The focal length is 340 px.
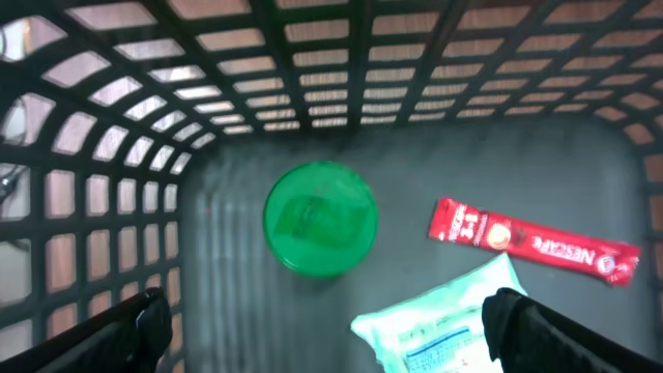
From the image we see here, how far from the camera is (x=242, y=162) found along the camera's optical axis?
0.907 feet

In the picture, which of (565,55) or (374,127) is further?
(374,127)

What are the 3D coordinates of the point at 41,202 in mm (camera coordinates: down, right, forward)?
(7, -134, 154)

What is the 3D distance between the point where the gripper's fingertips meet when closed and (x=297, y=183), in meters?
0.104

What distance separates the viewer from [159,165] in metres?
0.233

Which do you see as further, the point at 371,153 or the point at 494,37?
the point at 371,153

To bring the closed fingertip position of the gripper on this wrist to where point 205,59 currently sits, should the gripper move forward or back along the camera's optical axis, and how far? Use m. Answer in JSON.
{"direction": "forward", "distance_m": 0.061}

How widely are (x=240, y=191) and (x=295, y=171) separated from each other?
10.1 centimetres

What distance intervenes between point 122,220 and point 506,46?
0.757 ft

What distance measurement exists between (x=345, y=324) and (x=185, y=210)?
15.5cm

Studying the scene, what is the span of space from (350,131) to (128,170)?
0.158 metres

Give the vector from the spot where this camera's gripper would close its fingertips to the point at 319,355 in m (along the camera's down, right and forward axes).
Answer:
(0.099, -0.009, 0.168)

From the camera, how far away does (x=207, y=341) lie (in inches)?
10.45

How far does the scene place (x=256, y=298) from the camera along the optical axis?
0.269m

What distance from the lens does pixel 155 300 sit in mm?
89

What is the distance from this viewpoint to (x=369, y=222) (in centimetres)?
18.9

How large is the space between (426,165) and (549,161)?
0.317ft

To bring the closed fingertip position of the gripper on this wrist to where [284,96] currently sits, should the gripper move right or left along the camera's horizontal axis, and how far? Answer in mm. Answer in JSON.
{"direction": "left", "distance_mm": 28}

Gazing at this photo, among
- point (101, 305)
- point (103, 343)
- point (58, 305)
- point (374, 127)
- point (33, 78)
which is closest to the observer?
point (103, 343)

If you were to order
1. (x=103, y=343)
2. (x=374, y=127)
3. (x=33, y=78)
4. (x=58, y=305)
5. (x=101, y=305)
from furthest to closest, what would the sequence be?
(x=374, y=127) > (x=101, y=305) > (x=58, y=305) > (x=33, y=78) > (x=103, y=343)

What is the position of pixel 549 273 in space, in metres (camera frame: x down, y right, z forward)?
(0.067, 0.170, 0.261)

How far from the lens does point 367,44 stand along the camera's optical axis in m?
0.151

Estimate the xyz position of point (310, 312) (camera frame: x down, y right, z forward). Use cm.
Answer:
(9.9, -1.8, 26.6)

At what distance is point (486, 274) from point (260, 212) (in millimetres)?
177

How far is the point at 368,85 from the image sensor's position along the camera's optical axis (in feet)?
0.634

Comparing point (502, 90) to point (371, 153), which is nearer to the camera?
point (502, 90)

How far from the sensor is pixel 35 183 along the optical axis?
150 mm
